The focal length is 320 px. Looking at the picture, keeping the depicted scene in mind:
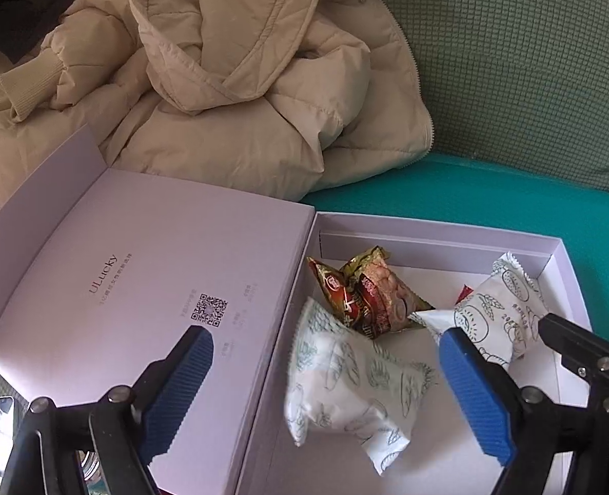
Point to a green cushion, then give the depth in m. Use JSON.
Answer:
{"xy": [567, 79], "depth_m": 0.261}

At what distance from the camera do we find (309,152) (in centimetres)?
30.1

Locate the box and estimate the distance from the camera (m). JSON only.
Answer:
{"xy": [439, 240], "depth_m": 0.250}

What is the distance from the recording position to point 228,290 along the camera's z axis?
0.199 meters

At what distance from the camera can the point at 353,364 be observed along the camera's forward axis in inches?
6.71

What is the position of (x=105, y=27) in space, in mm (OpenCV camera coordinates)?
(-214, -224, 220)

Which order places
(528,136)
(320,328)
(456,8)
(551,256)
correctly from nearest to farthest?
1. (320,328)
2. (551,256)
3. (456,8)
4. (528,136)

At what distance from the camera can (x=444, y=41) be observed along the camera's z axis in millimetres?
314

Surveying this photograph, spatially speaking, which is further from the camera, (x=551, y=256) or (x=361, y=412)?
(x=551, y=256)

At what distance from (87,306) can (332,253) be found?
20.9 cm

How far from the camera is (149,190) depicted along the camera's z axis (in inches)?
10.11

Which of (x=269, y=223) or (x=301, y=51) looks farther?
(x=301, y=51)

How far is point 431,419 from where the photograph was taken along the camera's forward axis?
0.187 metres

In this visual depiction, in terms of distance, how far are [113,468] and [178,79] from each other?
0.943ft

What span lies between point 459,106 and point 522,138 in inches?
4.17

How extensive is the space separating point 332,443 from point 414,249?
171mm

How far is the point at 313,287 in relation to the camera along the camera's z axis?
0.240 m

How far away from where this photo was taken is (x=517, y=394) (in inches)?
2.60

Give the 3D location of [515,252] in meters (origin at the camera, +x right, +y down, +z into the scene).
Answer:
(0.186, 0.006, 0.234)
